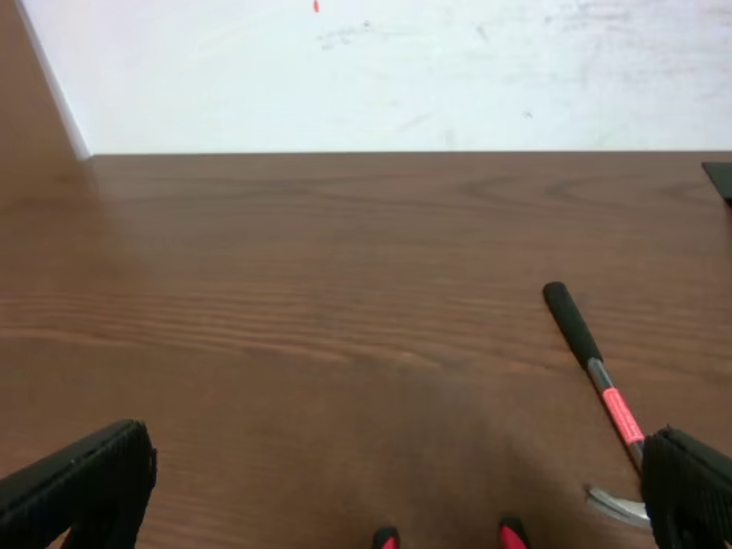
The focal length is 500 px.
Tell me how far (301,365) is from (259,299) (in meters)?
0.088

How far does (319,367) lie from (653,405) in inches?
8.14

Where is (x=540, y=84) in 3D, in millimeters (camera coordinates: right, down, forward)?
(186, -202, 520)

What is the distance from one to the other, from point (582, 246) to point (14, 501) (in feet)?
1.370

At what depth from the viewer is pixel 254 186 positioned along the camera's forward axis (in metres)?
0.581

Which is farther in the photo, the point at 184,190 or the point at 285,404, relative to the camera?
the point at 184,190

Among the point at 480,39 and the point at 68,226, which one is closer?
the point at 480,39

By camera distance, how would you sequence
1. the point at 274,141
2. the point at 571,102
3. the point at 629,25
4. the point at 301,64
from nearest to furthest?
1. the point at 629,25
2. the point at 571,102
3. the point at 301,64
4. the point at 274,141

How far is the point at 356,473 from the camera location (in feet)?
0.890

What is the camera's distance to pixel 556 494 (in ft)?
0.807

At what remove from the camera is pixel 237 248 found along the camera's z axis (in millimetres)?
474

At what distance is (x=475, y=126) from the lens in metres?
0.562

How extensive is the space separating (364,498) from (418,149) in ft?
1.420

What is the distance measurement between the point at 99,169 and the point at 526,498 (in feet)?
2.152

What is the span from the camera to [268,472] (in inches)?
11.01

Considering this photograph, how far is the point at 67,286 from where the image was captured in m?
0.456

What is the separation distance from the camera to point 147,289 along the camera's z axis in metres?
0.437

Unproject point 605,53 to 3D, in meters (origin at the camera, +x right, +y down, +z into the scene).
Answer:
(0.241, -0.223, 0.488)

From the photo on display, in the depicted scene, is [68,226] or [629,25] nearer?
[629,25]

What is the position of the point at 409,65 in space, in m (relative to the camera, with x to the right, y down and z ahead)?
(0.048, -0.227, 0.543)

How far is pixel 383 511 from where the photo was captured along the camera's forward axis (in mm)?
252

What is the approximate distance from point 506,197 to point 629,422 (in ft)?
0.918

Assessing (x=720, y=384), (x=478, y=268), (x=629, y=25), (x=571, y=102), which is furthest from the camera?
(x=571, y=102)
